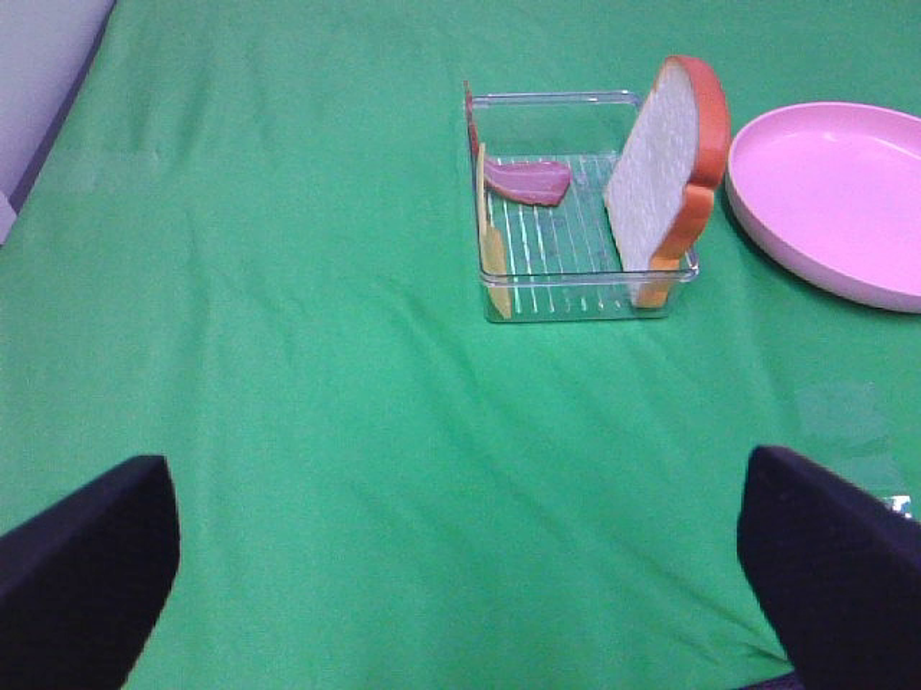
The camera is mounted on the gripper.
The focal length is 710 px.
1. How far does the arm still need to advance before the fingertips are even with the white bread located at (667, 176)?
roughly 31.8 cm
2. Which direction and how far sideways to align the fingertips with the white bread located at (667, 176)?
right 12.8 cm
